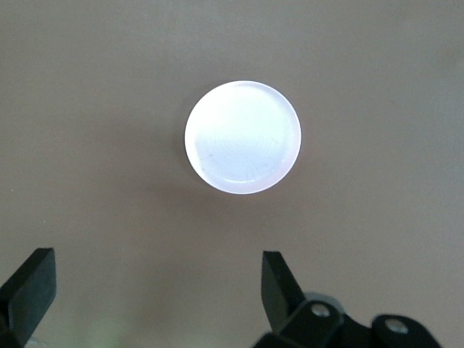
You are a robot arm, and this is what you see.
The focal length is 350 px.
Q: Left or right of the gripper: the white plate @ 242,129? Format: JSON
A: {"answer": "right"}
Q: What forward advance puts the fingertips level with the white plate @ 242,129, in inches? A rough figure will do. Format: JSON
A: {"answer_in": 16}
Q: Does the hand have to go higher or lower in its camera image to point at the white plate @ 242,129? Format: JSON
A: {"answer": "up"}
